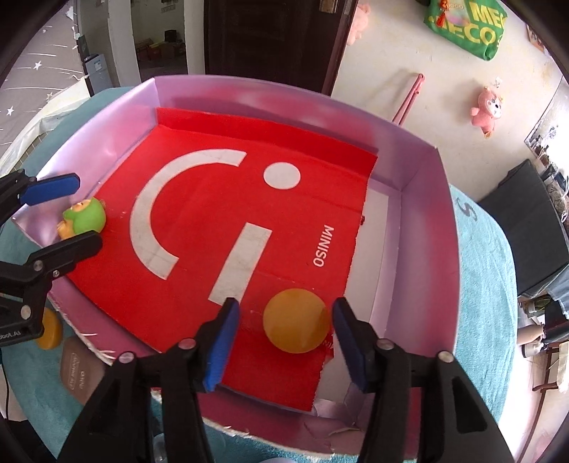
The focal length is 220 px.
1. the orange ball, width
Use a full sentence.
Side to side, the width of the orange ball is about 3.8 centimetres.
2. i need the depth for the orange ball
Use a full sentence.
The depth of the orange ball is 11.7 centimetres.
